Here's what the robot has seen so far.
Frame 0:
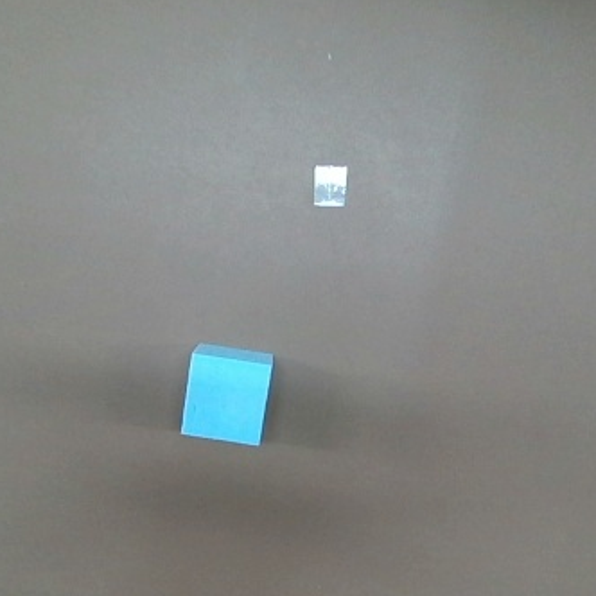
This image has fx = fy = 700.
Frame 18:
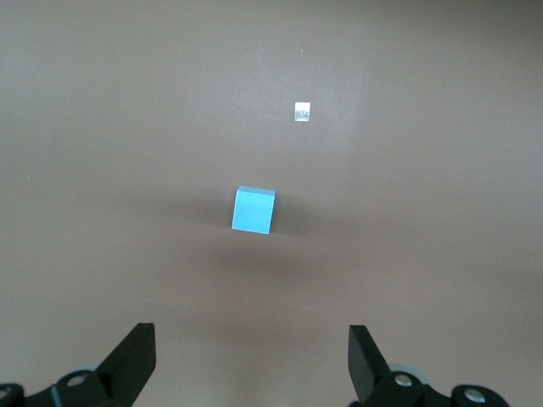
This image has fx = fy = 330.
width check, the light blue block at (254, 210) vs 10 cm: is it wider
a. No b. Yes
a.
